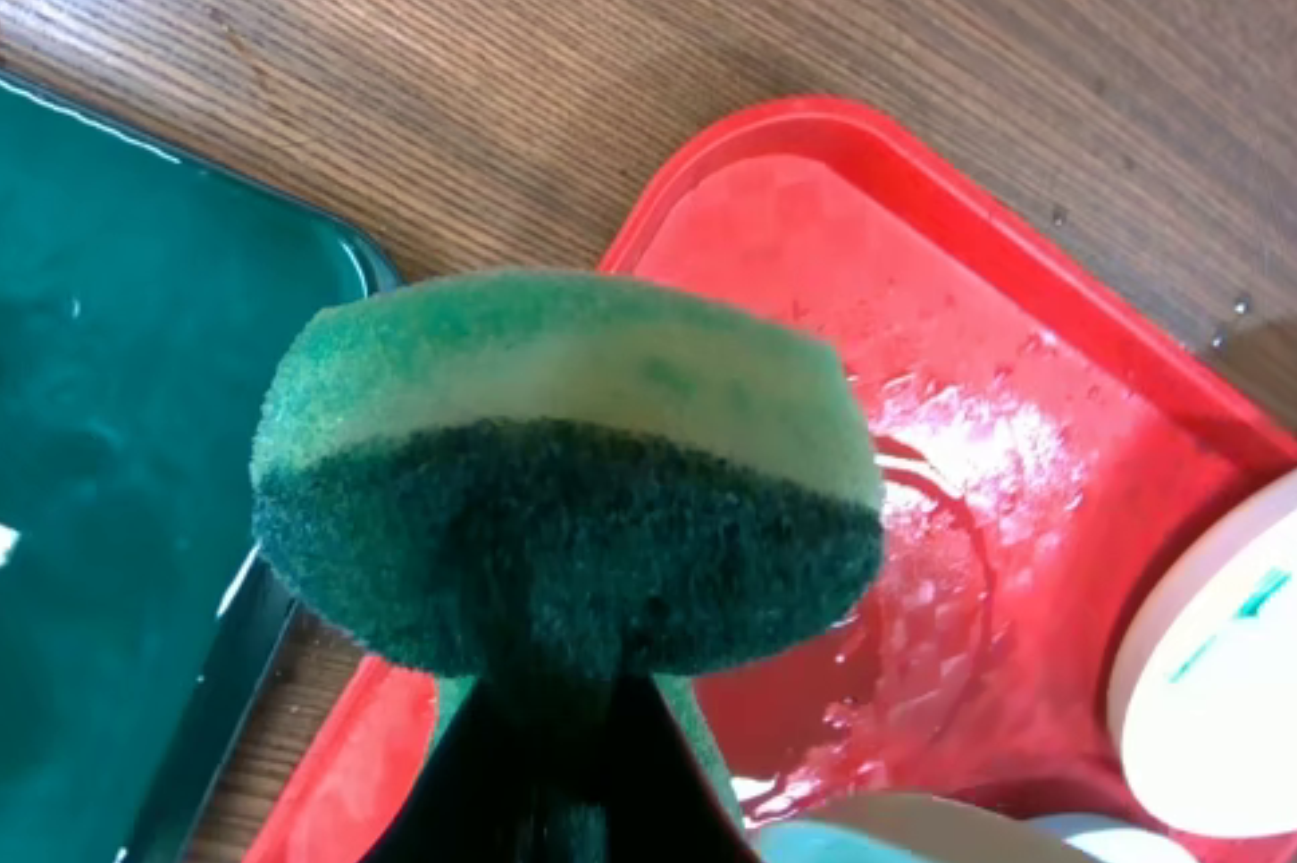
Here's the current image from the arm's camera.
Operator: Does the sponge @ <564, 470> measure under 30 mm across? Answer yes or no.
Robot: no
Operator: Please say which way the red tray @ <1070, 446> must be moved horizontally for it to be centred in this photo.
Robot: left
Operator: in the image, relative to the sponge, is the red tray @ <1070, 446> left or right?
Robot: right
Operator: With respect to the camera, is the red tray @ <1070, 446> moved farther or closer when it's brought to the sponge?
Robot: closer
